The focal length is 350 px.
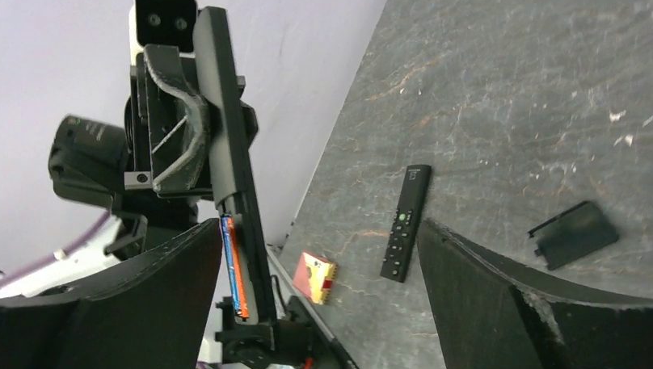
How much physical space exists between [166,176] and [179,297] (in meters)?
0.11

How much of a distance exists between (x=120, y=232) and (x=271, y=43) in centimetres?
51.5

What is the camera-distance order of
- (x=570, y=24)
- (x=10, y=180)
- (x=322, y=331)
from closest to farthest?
(x=570, y=24) < (x=322, y=331) < (x=10, y=180)

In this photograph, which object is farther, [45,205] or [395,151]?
[45,205]

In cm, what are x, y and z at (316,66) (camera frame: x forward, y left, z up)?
(76.4, 2.2, 25.8)

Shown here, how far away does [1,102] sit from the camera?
0.56 metres

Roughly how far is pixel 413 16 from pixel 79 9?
1.863 ft

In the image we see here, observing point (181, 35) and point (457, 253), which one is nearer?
point (457, 253)

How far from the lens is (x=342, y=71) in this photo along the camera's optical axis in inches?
31.07

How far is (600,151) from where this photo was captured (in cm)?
29.2

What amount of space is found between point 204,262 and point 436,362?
0.32 metres

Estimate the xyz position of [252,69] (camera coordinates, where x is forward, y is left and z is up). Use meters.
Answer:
(0.712, 0.151, 0.236)

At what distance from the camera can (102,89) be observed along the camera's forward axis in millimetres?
613

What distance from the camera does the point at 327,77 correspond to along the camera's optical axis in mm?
779

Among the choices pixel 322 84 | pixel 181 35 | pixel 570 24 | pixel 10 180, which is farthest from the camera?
pixel 322 84

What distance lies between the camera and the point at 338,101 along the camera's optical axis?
0.80 meters

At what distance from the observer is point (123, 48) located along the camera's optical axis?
0.61 meters

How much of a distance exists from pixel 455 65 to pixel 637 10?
0.20m

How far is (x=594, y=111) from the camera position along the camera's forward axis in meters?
0.31

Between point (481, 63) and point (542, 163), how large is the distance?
0.566ft

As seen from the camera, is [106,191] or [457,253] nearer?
[457,253]

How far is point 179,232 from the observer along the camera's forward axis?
1.106 ft

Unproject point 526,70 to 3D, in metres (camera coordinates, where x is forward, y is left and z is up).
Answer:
(0.380, -0.218, 0.124)
